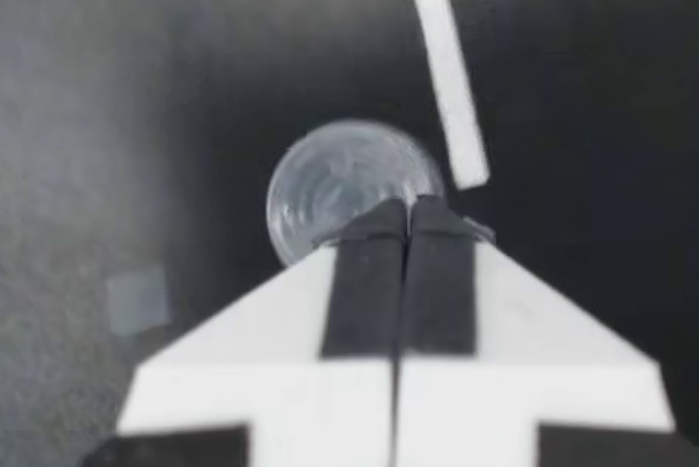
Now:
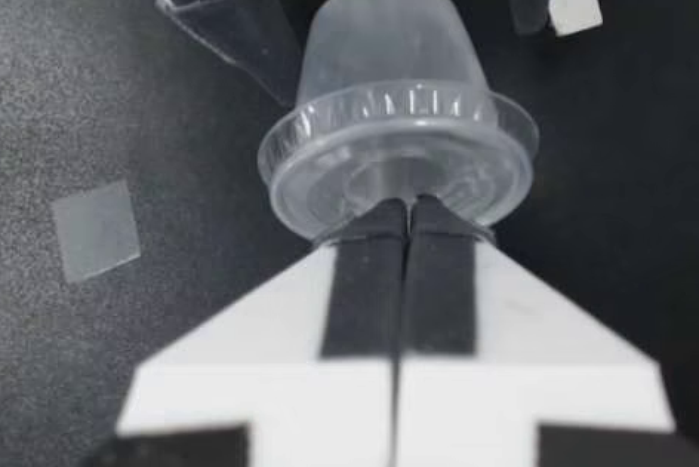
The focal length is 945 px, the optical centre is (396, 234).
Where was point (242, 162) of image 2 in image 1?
[245, 256]
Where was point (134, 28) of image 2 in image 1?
[173, 161]
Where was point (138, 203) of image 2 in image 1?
[169, 282]
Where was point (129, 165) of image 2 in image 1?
[164, 255]
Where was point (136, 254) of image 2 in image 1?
[167, 317]
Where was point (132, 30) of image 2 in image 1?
[172, 161]
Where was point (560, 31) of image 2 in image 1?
[463, 179]
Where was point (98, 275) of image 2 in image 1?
[137, 331]
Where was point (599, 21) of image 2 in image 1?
[488, 174]
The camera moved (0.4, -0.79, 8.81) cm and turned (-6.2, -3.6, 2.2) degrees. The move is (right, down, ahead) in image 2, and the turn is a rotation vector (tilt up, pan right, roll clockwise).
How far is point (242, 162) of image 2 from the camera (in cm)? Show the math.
Same point in image 1: (245, 256)
Lens distortion: small
Corrected for the turn = (245, 256) rotated by (6.2, 3.6, -2.2) degrees = (304, 158)
Parallax in x = 304 - 242 = 62 px
Pixels from centre = 304 - 396 = -92 px
Depth = (focal length · move right - pixels from centre · move ahead) / parallax = (945 · 0.4 - (-92) · 8.81) / 62 = (378 - (-810.52)) / 62 = 1188.52 / 62 = 19.2 cm
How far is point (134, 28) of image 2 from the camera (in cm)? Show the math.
Same point in image 1: (173, 161)
Lens distortion: small
Corrected for the turn = (173, 161) rotated by (6.2, 3.6, -2.2) degrees = (228, 66)
Parallax in x = 228 - 134 = 94 px
Pixels from centre = 228 - 396 = -168 px
Depth = (focal length · move right - pixels from centre · move ahead) / parallax = (945 · 0.4 - (-168) · 8.81) / 94 = (378 - (-1480.08)) / 94 = 1858.08 / 94 = 19.8 cm
